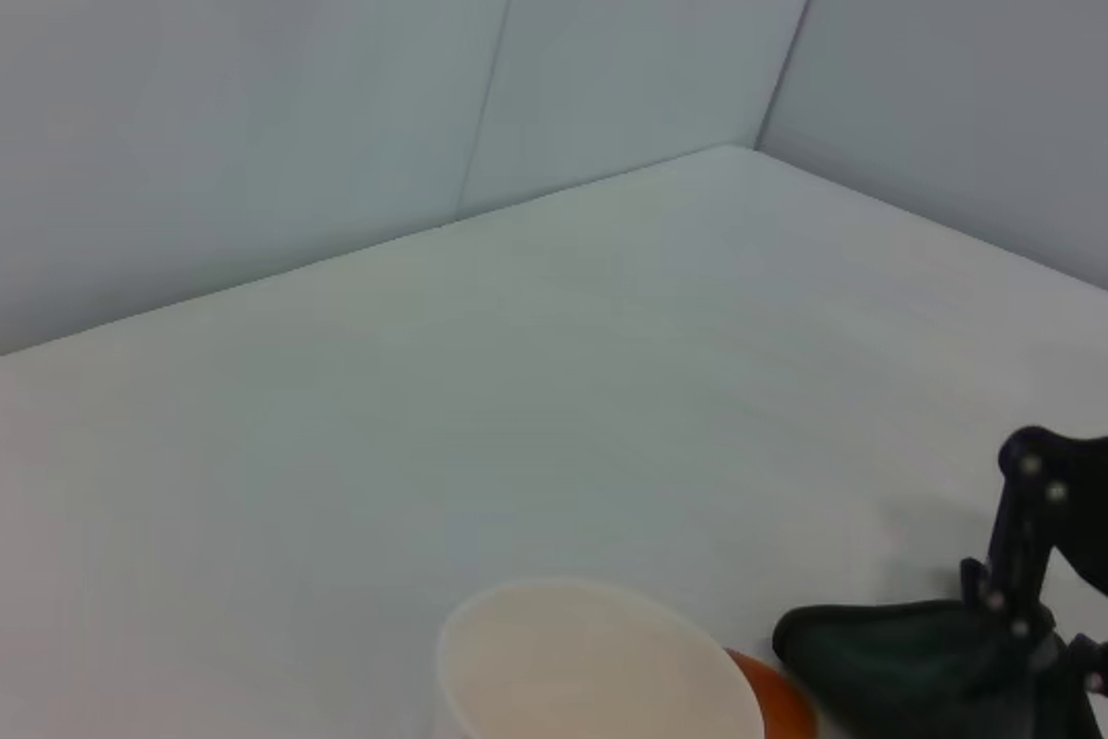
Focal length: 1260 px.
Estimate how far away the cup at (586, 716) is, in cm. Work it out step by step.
Physical span ~ 7.4 cm
Endpoints: (435, 716), (761, 716)
Span in the image = 761 - 435 = 326 px
Depth = focal length * physical span / span in the image = 1260 * 7.4 / 326 = 28.6 cm
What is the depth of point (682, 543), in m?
0.479
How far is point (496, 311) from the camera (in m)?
0.621
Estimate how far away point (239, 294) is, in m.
0.576
